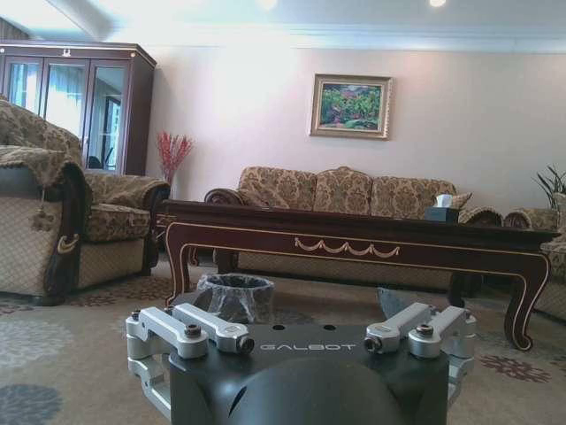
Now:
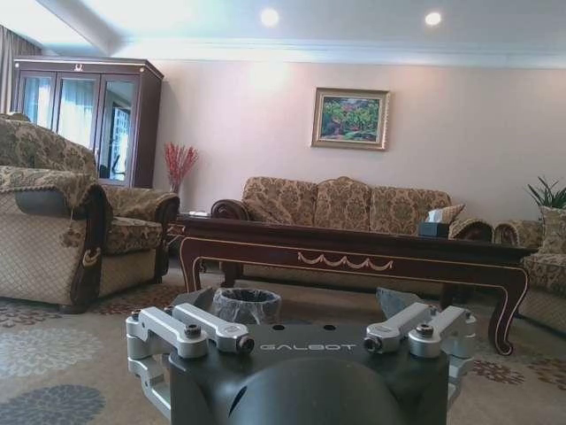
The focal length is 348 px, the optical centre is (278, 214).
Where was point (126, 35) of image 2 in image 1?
[118, 20]
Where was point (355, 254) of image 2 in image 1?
[358, 240]
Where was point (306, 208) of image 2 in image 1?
[305, 199]
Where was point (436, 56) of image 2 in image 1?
[440, 40]
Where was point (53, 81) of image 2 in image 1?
[40, 66]
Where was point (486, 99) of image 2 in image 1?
[493, 85]
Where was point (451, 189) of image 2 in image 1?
[456, 180]
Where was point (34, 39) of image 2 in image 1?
[22, 24]
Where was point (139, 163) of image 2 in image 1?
[130, 152]
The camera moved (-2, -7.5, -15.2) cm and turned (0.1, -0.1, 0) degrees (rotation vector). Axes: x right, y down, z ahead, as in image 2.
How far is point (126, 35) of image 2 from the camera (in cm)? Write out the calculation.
In image 1: (118, 20)
Lens distortion: small
With the camera's turn undone = (118, 20) rotated by (-0.1, 0.1, 0) degrees = (119, 21)
Shift in y = 21 - 35 = -14 px
Pixels from centre = 21 - 214 = -193 px
Depth = (focal length × move down - pixels from centre × move ahead) / shift = (348 × (-7.5) - (-193) × (-15.2)) / (-14) = (-2610 - 2933.6) / (-14) = -5543.6 / (-14) = 396.0 cm
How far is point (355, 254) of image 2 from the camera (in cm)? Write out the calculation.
In image 1: (358, 240)
Lens distortion: small
With the camera's turn undone = (358, 240) rotated by (-0.1, 0.1, 0) degrees = (359, 241)
Shift in y = 241 - 254 = -13 px
Pixels from centre = 241 - 214 = 27 px
Depth = (focal length × move down - pixels from centre × move ahead) / shift = (348 × (-7.5) - 27 × (-15.2)) / (-13) = (-2610 - (-410.4)) / (-13) = -2199.6 / (-13) = 169.2 cm
